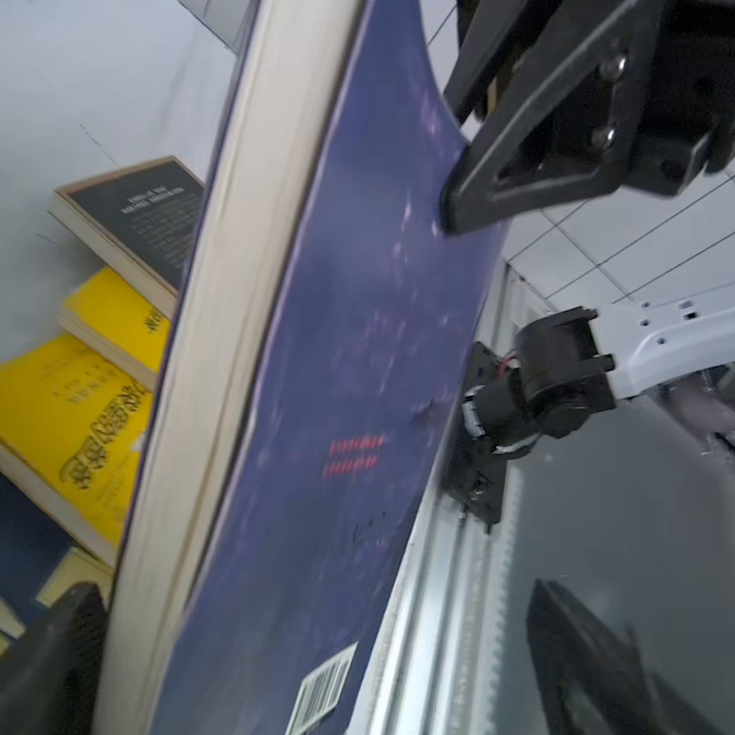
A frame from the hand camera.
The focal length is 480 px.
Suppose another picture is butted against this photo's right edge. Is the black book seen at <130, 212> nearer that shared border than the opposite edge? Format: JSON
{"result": "no"}
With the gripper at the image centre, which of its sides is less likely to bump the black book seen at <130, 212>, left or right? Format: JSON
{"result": "right"}
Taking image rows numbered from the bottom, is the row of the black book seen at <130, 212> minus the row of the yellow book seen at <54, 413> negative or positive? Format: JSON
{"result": "positive"}
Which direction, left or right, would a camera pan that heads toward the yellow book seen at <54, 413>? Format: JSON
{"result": "left"}
